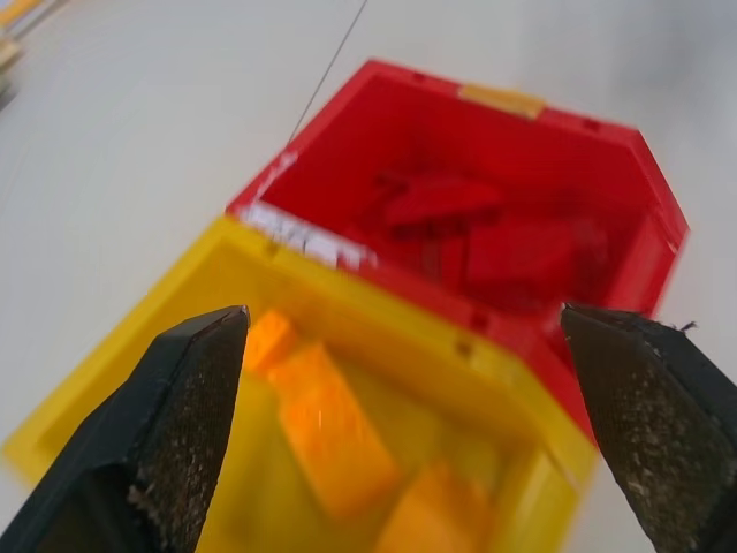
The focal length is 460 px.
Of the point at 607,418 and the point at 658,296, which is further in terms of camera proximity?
the point at 658,296

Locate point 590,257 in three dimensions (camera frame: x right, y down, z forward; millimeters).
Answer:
(102, -10, 208)

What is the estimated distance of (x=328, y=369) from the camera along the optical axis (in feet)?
0.630

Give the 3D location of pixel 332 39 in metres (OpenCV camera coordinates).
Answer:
(-0.029, -0.191, 0.361)

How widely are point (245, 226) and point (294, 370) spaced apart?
2.53 inches

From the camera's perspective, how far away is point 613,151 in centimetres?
18.7

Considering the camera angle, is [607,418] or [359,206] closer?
[607,418]

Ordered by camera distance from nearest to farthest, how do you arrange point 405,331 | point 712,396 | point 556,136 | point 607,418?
point 712,396
point 607,418
point 405,331
point 556,136

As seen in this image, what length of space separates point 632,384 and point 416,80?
184mm

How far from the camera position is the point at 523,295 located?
0.674 feet

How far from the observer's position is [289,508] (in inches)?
7.28

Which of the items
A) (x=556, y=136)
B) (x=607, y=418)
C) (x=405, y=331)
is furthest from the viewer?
(x=556, y=136)

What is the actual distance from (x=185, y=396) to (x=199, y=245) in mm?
123

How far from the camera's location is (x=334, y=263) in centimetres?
17.0

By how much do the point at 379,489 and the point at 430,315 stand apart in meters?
0.070

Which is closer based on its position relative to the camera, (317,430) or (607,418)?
(607,418)

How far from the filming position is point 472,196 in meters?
0.230

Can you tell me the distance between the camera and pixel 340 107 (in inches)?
8.29

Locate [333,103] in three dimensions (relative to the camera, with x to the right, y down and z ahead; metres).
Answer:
(-0.016, -0.082, 0.212)

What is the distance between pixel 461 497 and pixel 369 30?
33.8cm

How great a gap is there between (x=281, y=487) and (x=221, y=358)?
0.130 m

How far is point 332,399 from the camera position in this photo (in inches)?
7.28

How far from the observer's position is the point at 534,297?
20.5cm
